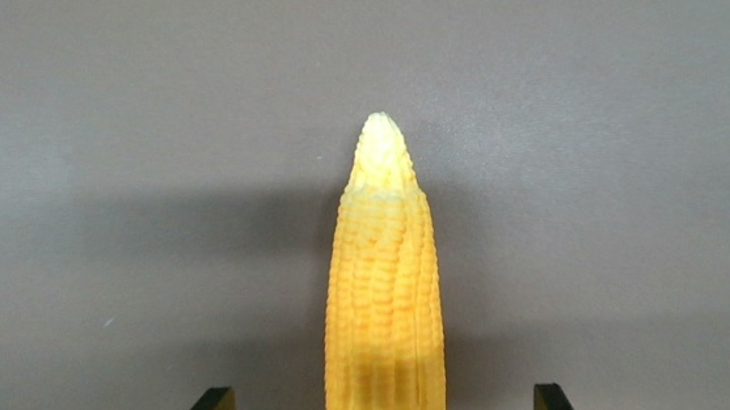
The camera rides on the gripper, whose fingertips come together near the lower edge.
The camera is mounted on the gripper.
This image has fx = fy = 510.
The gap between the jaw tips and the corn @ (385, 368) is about 0.016 m.
